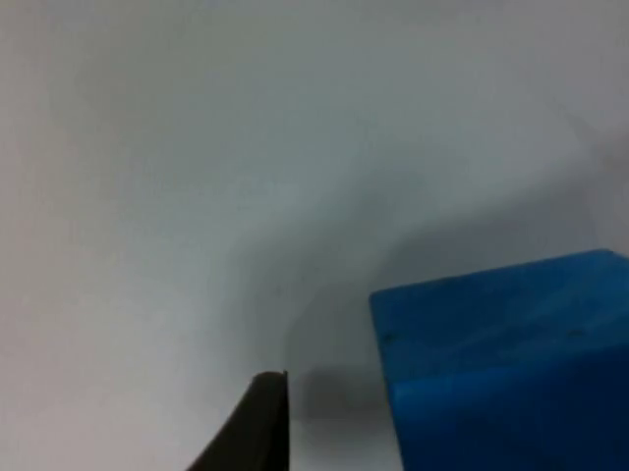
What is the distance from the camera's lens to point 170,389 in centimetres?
13.0

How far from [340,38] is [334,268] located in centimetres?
4.6

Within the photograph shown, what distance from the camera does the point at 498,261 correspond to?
12.3 centimetres

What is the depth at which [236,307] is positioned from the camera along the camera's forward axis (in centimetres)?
12.7

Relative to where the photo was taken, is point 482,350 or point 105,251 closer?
point 482,350

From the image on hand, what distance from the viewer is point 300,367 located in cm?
12.8

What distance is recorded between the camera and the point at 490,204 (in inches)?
4.78

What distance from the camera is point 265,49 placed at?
11.8 centimetres

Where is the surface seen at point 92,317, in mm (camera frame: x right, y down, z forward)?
(-47, 14, 128)

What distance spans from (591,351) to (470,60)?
0.063 metres

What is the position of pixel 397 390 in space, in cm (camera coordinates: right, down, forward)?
(1.2, 1.9, 8.2)

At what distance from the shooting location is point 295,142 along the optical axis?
0.395 ft

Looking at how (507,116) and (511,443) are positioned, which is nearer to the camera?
(511,443)

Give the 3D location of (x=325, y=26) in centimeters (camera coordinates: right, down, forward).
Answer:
(0.2, -4.4, 11.7)

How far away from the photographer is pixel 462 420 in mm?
82

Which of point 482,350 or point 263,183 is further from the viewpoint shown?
point 263,183

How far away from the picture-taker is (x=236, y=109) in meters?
0.120

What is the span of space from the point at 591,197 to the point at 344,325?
56 millimetres

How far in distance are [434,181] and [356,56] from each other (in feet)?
0.095

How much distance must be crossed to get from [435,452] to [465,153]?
6.2 cm

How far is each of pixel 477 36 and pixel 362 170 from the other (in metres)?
0.033
